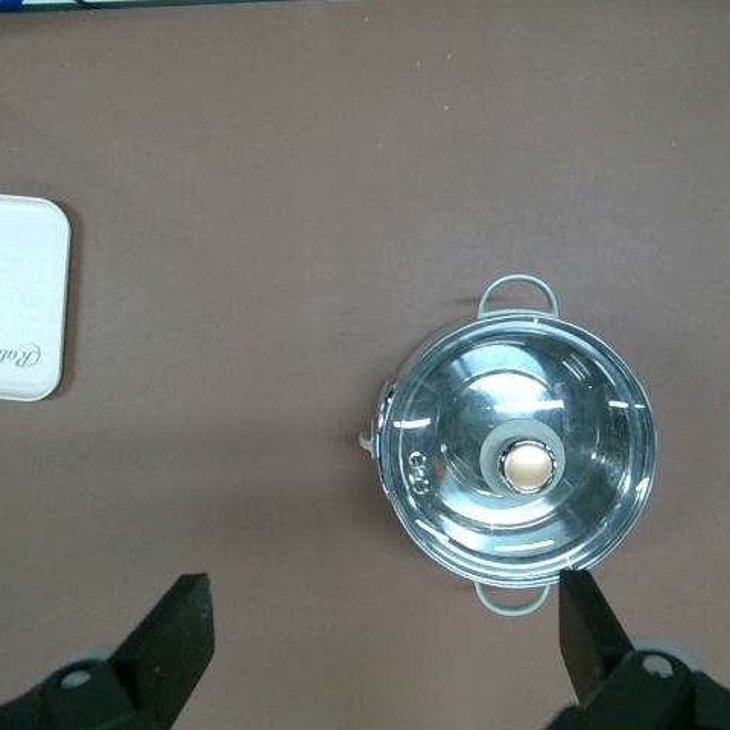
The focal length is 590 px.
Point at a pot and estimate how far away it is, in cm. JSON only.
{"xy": [510, 440], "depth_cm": 47.1}
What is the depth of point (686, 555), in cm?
65.3
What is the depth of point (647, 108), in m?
0.630
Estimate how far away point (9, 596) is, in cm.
65.8
